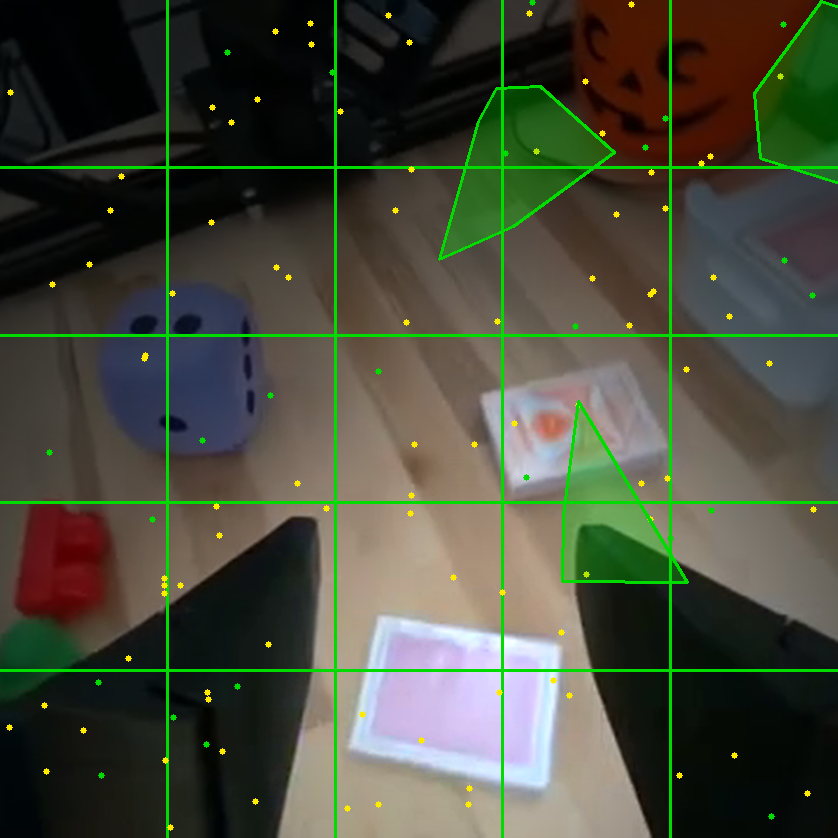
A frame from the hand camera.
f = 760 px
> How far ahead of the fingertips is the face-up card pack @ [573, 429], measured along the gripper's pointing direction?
~310 mm
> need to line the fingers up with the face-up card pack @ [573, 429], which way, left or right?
right
